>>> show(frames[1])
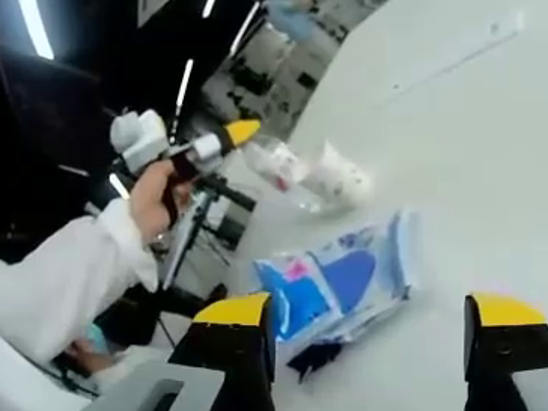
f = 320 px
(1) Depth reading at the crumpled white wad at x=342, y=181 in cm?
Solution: ~38.3 cm
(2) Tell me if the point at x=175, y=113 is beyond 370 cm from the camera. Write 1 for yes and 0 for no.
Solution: 1
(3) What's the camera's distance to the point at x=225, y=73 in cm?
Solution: ~492.9 cm
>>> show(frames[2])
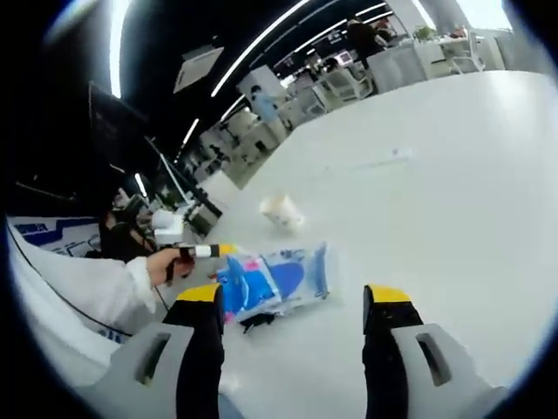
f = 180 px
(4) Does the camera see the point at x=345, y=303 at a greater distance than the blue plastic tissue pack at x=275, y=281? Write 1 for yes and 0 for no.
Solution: 0
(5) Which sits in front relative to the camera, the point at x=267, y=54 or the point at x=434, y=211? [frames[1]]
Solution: the point at x=434, y=211
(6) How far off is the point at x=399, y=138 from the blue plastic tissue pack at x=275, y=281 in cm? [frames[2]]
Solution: ~43.7 cm
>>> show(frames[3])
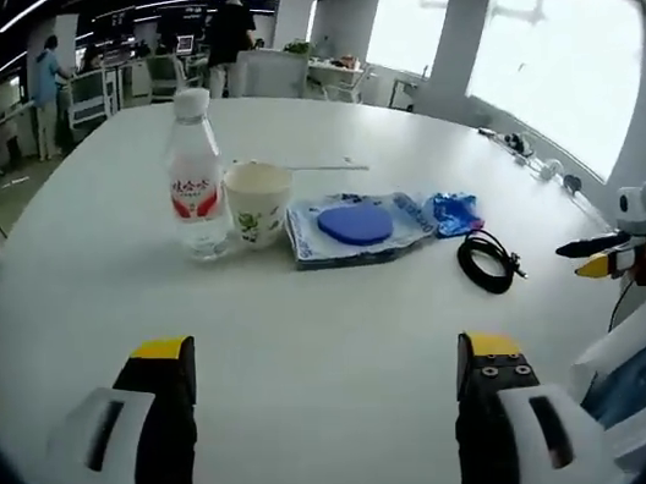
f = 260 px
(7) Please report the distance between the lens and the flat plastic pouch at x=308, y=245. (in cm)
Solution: ~30.0 cm
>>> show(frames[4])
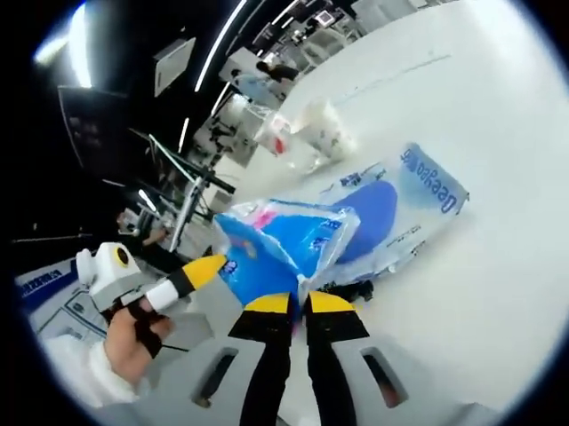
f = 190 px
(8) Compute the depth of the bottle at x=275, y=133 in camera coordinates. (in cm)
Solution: ~26.5 cm
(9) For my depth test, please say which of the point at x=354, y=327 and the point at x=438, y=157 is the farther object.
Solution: the point at x=438, y=157
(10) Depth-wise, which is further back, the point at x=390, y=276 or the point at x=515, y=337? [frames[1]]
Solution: the point at x=390, y=276
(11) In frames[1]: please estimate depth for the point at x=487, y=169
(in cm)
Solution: ~22.4 cm
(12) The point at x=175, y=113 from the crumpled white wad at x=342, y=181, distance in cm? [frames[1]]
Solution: ~542.2 cm
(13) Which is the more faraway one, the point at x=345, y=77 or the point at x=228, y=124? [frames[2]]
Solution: the point at x=228, y=124
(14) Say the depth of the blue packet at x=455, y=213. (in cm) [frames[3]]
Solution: ~40.9 cm
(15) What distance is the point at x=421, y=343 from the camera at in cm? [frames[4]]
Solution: ~8.9 cm
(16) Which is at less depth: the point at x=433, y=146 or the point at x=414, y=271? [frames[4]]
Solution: the point at x=414, y=271
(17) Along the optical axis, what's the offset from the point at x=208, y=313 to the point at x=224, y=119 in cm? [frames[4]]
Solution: ~381.9 cm
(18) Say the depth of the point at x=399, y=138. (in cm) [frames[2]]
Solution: ~38.9 cm
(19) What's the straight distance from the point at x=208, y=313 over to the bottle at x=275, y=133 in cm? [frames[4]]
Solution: ~45.0 cm
